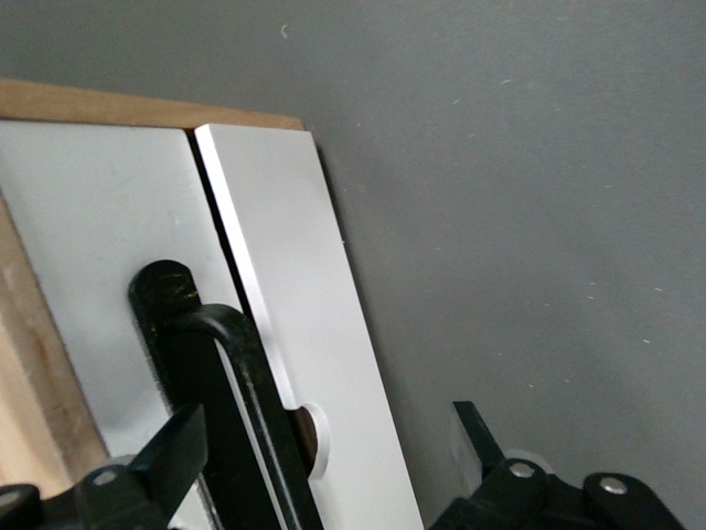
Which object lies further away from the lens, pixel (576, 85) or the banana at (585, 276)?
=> no banana visible
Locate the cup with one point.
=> cup not visible
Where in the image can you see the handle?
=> (226, 398)
